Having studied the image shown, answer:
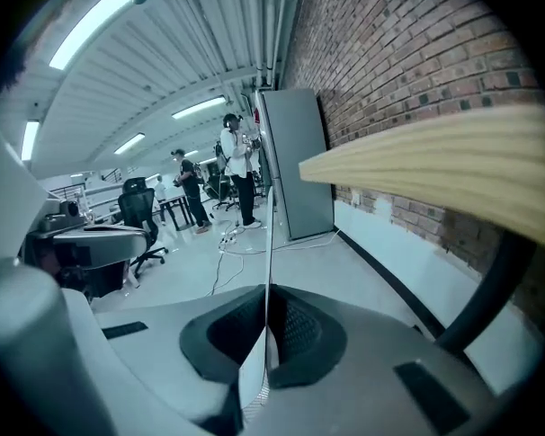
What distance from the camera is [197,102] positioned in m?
2.325

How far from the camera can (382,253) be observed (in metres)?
0.740

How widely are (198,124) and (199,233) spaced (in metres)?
3.551

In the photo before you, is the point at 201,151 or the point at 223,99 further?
the point at 201,151

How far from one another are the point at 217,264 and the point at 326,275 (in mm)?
1013

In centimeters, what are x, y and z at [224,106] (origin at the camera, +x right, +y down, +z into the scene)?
(-128.8, -302.1, 293.9)

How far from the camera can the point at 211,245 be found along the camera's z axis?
1.705m

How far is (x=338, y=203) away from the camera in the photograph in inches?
51.19

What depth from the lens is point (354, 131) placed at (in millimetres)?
785

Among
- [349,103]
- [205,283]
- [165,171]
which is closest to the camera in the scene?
[349,103]

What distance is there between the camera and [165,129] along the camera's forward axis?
9.485 ft

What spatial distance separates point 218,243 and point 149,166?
451.7 cm

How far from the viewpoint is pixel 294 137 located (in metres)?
1.123

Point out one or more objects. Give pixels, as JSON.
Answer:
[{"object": "sheet", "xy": [270, 209]}]

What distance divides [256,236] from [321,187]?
3.211ft

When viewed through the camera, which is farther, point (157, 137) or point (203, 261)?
point (157, 137)

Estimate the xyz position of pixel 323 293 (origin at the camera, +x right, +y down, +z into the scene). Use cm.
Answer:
(31.4, 46.5, 75.0)

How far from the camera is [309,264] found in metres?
1.032
